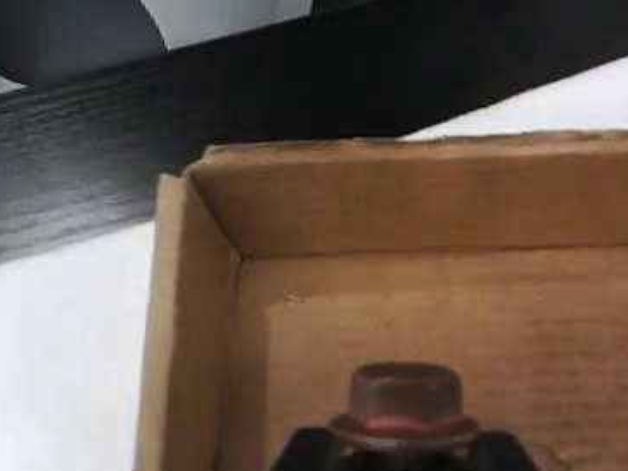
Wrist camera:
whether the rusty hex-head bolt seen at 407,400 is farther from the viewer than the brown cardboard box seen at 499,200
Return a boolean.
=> False
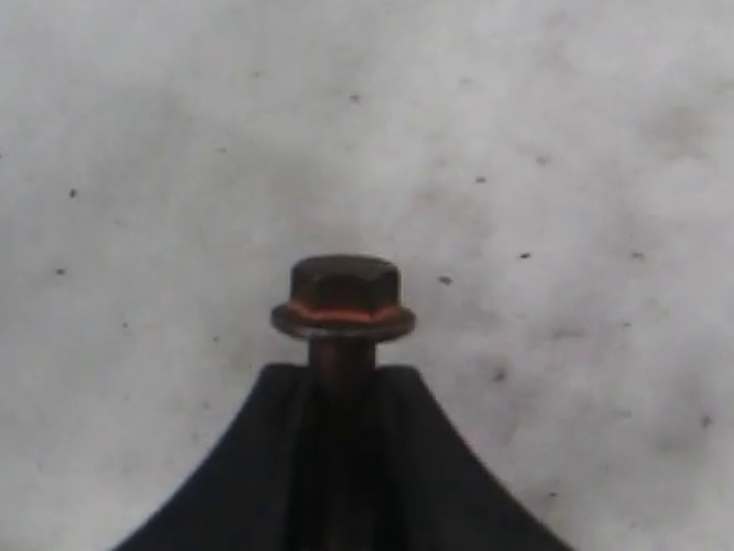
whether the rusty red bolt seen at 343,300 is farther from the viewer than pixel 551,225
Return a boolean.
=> False
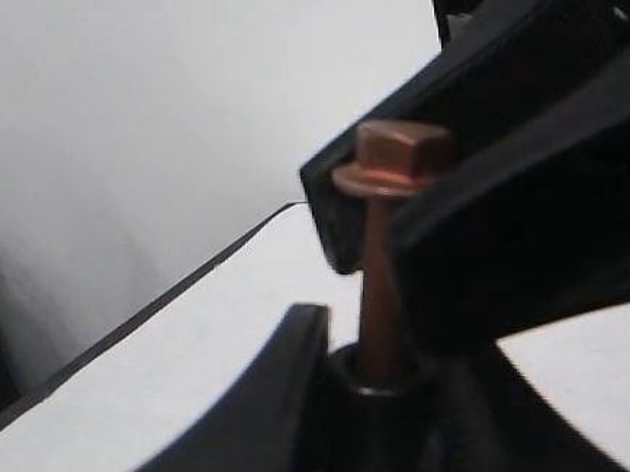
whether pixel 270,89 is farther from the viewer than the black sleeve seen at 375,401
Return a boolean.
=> True
